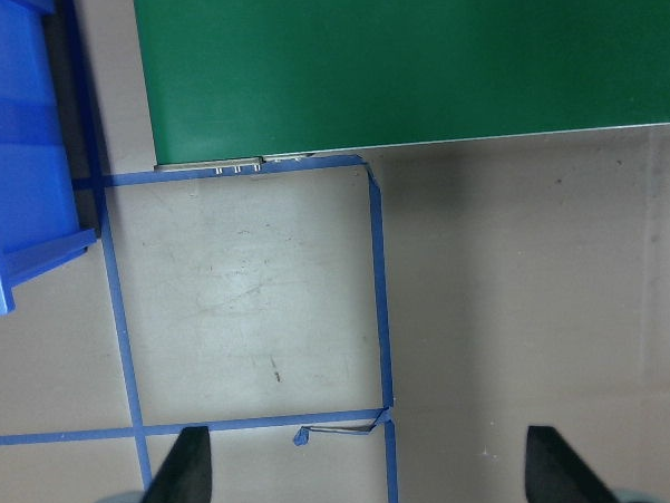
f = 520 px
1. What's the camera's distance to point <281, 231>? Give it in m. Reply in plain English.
Estimated at 0.456 meters.
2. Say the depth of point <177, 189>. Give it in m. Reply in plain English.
0.448 meters.
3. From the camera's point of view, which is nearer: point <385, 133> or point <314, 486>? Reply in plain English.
It's point <385, 133>.
